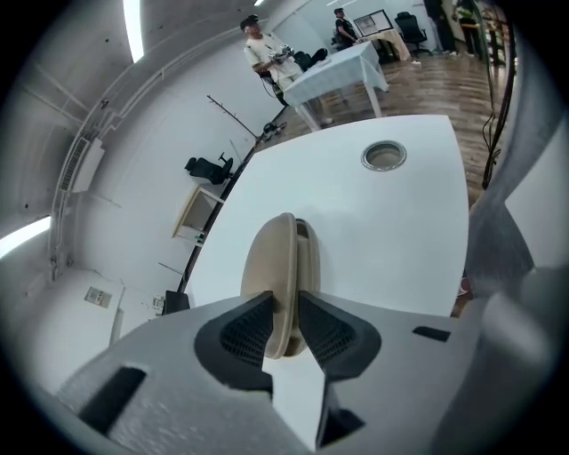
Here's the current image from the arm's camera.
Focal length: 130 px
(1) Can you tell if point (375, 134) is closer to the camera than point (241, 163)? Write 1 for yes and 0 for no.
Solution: 1
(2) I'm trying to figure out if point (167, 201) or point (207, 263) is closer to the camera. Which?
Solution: point (207, 263)
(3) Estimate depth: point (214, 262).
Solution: 0.35 m
